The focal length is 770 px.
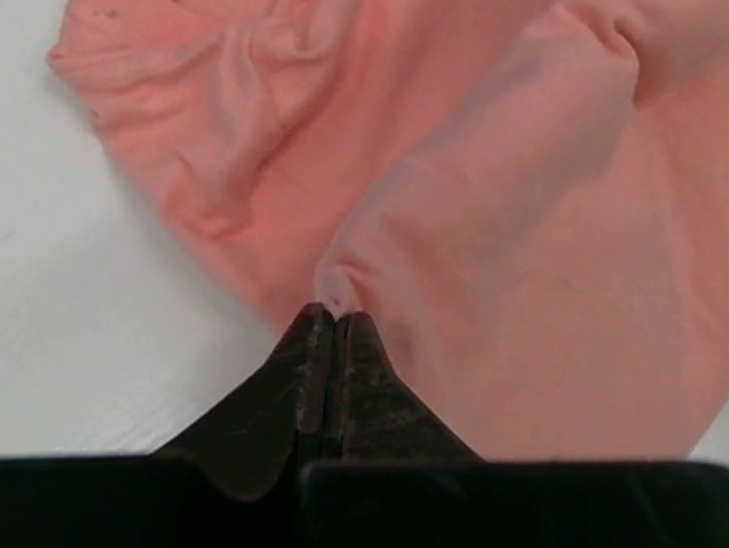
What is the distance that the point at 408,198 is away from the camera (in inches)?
6.34

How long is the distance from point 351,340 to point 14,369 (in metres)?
0.206

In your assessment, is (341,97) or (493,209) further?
(341,97)

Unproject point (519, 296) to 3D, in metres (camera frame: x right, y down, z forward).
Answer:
(0.039, 0.006, 0.194)

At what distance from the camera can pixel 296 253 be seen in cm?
28.7

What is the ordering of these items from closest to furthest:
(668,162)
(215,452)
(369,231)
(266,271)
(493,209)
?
(215,452) → (369,231) → (493,209) → (668,162) → (266,271)

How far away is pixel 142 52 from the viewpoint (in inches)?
11.41

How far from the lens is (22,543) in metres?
0.033

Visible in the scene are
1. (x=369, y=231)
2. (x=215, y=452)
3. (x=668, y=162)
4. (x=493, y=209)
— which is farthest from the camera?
(x=668, y=162)

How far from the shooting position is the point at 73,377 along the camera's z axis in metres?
0.286

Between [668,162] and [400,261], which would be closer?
[400,261]

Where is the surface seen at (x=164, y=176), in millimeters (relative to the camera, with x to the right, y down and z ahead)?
(-74, -36, 285)

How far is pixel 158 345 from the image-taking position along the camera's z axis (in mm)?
291

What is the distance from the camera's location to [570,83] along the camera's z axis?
0.188 metres

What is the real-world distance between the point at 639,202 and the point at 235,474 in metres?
0.172

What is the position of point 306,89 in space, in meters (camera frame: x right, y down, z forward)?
(-0.022, -0.070, 0.288)

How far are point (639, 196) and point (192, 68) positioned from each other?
0.170 m

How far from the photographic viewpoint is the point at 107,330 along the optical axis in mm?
290

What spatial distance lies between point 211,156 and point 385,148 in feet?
0.217

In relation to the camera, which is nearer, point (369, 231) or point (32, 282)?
point (369, 231)

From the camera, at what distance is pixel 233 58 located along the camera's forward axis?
11.19 inches

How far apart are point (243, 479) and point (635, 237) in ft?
0.560

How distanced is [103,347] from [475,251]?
0.556 feet
